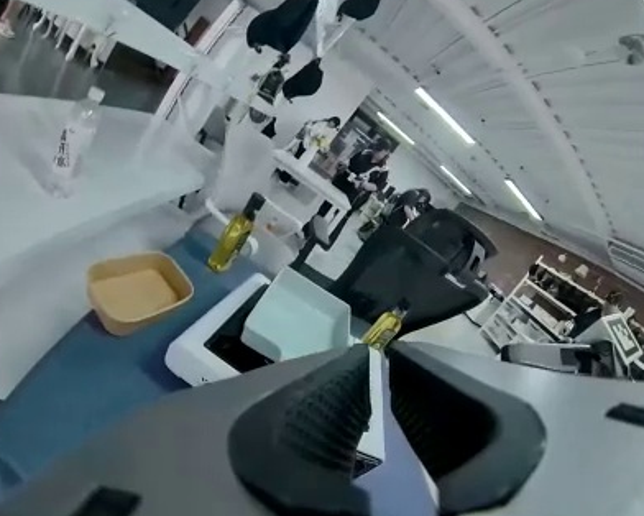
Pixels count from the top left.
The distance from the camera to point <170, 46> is 312 mm.
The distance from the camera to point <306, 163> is 2044 mm.
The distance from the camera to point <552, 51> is 1022 mm.
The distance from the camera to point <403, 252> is 644 mm.
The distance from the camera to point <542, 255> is 3440 mm.
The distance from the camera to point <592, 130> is 1323 mm.
